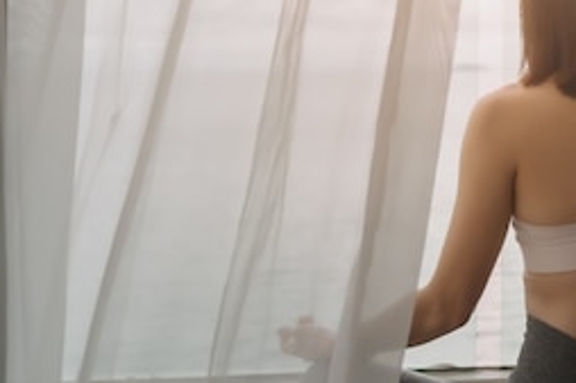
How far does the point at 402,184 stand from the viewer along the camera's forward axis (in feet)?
5.66

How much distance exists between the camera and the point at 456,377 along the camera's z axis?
2.94 metres

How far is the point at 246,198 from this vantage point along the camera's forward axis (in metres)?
1.74

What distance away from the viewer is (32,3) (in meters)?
1.71

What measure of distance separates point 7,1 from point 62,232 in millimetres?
299

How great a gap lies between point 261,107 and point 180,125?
4.1 inches

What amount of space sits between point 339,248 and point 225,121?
0.22 m

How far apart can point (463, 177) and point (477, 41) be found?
0.80m

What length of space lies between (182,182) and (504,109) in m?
0.57

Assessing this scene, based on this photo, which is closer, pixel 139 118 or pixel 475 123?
pixel 139 118

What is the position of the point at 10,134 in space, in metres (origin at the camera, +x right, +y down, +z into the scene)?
(-0.34, -0.07, 1.72)

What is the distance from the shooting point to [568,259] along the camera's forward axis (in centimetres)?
204

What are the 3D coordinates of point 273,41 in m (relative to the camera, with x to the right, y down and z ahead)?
(-0.02, -0.19, 1.73)

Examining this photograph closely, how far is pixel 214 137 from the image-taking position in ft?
5.69

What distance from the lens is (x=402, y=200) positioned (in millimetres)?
1727

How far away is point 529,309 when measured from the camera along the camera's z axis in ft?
6.94

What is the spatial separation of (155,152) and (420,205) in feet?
1.12

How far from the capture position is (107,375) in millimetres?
1760

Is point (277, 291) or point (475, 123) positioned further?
point (475, 123)

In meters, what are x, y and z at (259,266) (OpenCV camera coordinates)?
(-0.04, 0.09, 1.75)
